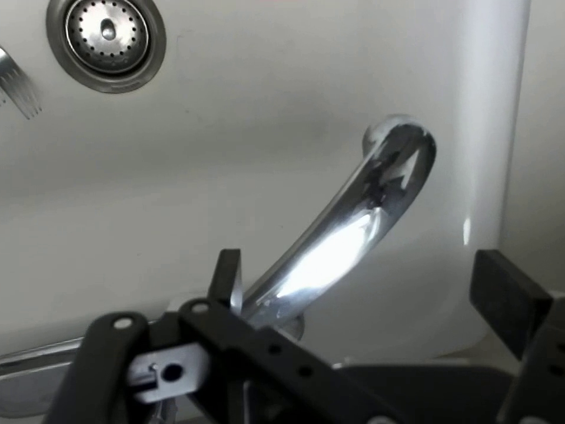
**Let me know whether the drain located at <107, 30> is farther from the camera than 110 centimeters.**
no

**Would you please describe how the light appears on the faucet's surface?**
Bright, glossy reflections

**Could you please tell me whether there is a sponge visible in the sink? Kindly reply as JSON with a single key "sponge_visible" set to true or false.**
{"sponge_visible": false}

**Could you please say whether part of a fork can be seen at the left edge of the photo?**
Yes, it can.

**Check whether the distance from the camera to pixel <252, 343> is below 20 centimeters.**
yes

